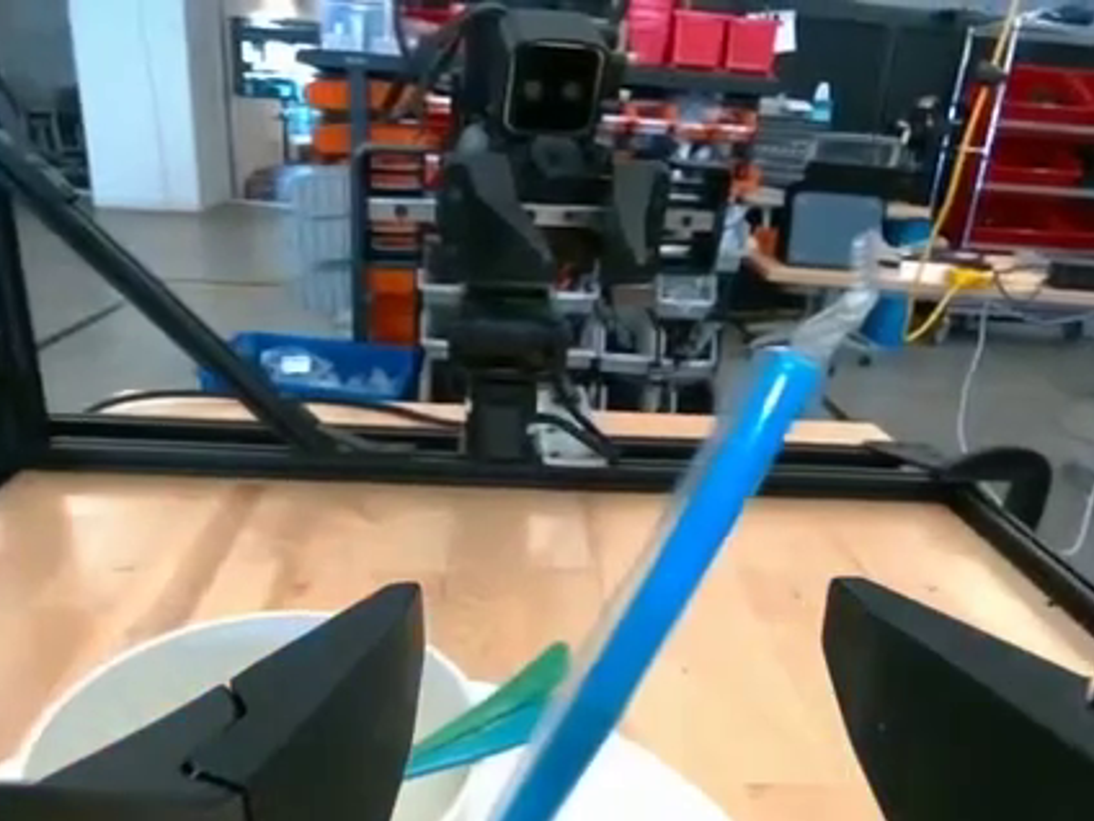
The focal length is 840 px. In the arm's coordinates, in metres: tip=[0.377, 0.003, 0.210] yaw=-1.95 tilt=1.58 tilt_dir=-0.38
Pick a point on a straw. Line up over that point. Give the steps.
Straw: pixel (666, 595)
Spot straight below the gripper: below the image
Error right in the image ≈ 0.004 m
Error up in the image ≈ -0.008 m, ignoring height (the point only appears above the landing spot because of the viewpoint)
Image right, in the arm's axes = (cos(yaw), sin(yaw)) = (cos(-1.95), sin(-1.95)) = (-0.370, -0.929)
Image up, in the arm's axes = (-sin(yaw), cos(yaw)) = (0.929, -0.370)
Move = error right × image right + error up × image up = 0.004 × (-0.370, -0.929) + (-0.008) × (0.929, -0.370) = (-0.009, -0.001) m
New position = tip + move = (0.377, 0.003) + (-0.009, -0.001) = (0.368, 0.002) m
Length of the move = √((-0.009)² + (-0.001)²) = 0.009 m
Already lined up (within 0.02 m)? 0.009 < 0.02, so yes
